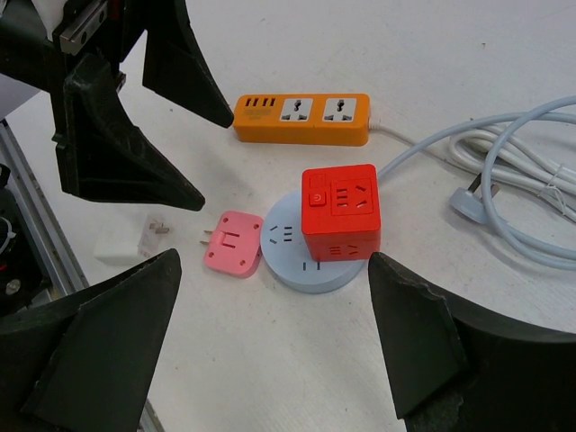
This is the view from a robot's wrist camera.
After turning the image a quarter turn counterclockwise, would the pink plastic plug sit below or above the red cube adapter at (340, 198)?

below

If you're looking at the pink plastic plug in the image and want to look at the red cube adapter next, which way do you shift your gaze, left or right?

right

